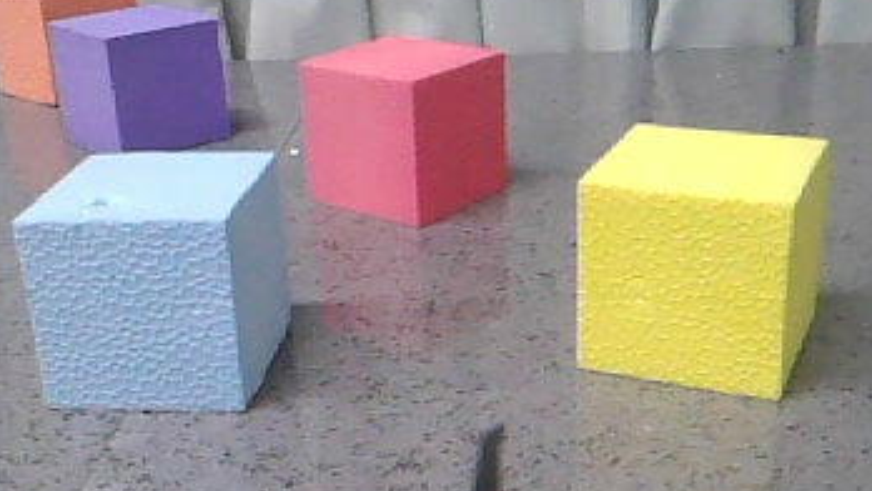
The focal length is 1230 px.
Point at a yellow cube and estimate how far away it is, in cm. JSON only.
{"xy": [700, 221], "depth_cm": 33.6}
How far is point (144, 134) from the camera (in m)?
0.58
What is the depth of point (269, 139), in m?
0.61
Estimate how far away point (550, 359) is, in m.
0.38
